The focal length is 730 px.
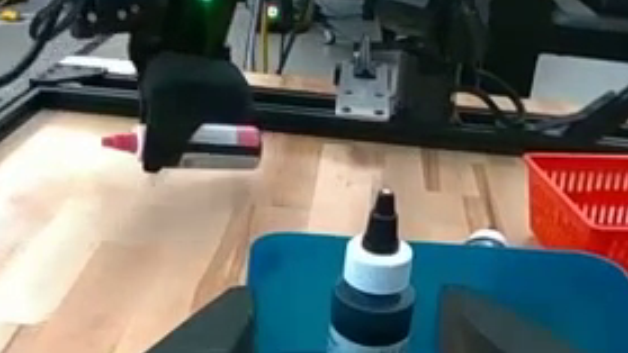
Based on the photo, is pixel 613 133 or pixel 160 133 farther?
pixel 613 133

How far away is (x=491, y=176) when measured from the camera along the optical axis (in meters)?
0.628

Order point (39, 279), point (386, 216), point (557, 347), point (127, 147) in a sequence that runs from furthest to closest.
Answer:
point (127, 147), point (39, 279), point (386, 216), point (557, 347)

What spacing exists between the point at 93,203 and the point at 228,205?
0.320 feet

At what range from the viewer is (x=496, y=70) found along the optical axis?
102.0 centimetres

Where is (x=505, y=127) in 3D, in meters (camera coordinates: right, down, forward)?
(0.174, -0.045, 0.674)

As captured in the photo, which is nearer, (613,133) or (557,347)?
(557,347)

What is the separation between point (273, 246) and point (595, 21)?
75.9 cm

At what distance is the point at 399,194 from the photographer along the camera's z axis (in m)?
0.580

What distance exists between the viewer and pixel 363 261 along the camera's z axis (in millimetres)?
296

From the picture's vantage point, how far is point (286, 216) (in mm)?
528

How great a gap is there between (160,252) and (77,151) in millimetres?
180

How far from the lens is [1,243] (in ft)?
1.518

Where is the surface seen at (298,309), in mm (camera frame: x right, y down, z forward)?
(-9, 68, 376)

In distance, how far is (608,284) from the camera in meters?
0.361

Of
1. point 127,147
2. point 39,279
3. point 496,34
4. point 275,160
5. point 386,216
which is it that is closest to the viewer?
point 386,216

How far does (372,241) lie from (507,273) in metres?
0.111

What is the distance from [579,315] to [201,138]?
27.0 centimetres

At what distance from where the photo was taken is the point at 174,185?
559mm

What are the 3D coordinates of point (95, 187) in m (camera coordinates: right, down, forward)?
(-0.165, 0.009, 0.544)

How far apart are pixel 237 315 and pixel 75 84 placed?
2.168ft

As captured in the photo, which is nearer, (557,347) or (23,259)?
(557,347)

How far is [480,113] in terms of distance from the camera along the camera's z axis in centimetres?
71.0
